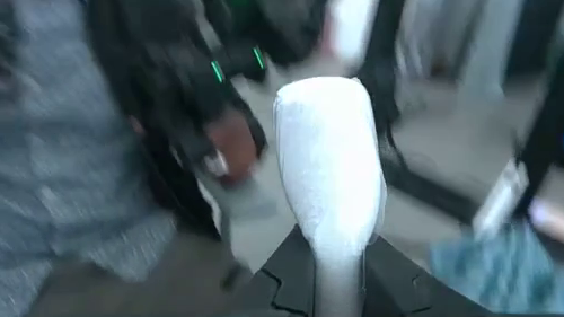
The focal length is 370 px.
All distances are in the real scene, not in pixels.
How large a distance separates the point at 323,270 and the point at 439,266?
271 millimetres

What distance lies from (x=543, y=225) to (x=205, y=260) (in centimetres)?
52.6

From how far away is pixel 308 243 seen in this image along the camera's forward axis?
88mm

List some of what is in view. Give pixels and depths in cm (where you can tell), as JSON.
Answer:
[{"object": "patterned shirt", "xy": [10, 164]}, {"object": "white oblong packet", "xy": [326, 164], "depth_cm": 8.8}]

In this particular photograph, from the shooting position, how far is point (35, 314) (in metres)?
0.52

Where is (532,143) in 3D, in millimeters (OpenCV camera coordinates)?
(285, -17, 399)

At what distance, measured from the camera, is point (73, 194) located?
63.0 cm

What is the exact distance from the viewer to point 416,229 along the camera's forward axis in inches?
18.94

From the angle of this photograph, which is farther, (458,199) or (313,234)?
(458,199)

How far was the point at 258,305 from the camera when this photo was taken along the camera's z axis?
60mm

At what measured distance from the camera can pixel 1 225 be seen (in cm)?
57.4

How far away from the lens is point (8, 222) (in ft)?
1.90

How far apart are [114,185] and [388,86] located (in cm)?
51.2

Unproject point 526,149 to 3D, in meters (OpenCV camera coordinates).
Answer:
(0.282, -0.010, 0.405)

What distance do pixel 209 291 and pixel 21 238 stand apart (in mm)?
309

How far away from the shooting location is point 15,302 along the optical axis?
53.1cm

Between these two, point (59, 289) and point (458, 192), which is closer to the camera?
point (458, 192)

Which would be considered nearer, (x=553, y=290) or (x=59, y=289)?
(x=553, y=290)
